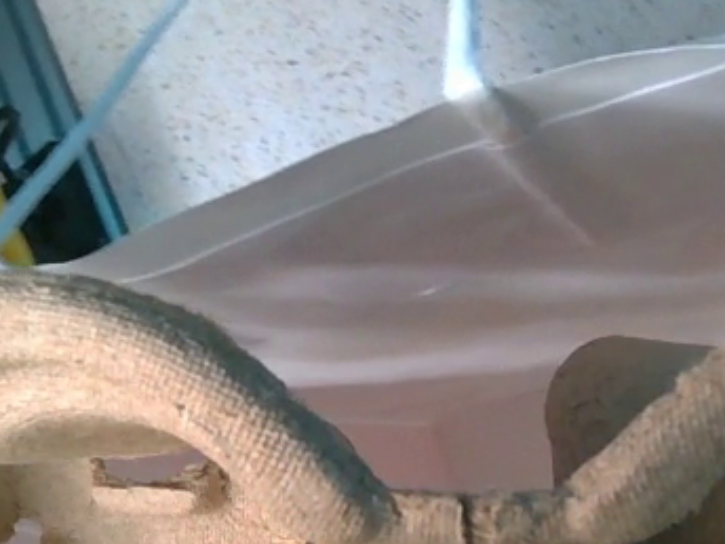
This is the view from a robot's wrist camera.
Depth-wise, of point x=13, y=70 and point x=403, y=542, the nearer is point x=403, y=542.
The depth at point x=253, y=439 is 6.4 cm.
The distance from the camera to point x=538, y=500 comes out to 6.3 cm.
Seen from the camera, point x=89, y=182 lies at a depth of 51.2 cm.
